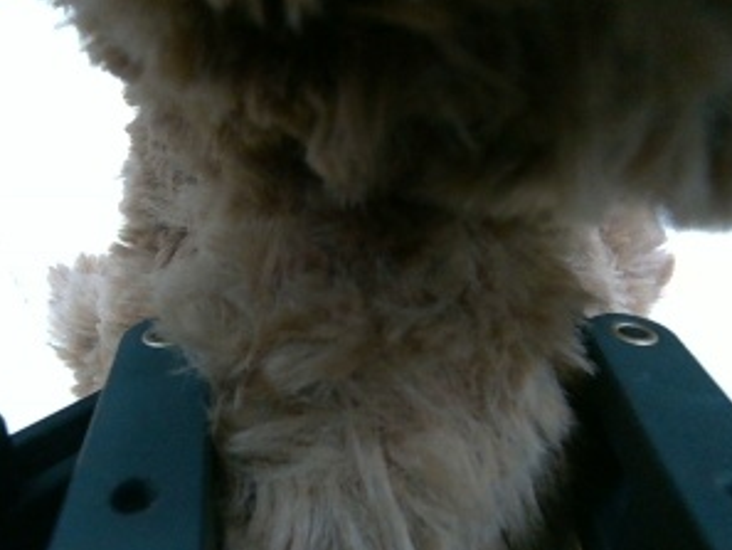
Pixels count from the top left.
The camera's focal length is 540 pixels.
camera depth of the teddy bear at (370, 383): 0.066 metres
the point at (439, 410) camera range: 0.066 metres
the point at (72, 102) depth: 0.278 metres
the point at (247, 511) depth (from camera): 0.061 metres
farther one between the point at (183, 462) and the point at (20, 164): The point at (20, 164)
